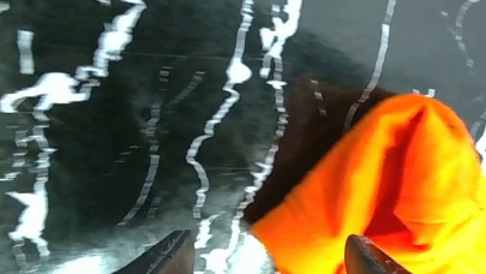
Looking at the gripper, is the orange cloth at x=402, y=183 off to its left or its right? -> Right
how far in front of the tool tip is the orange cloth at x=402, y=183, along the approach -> Approximately 23 millimeters
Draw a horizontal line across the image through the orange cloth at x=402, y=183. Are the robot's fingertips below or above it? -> Below
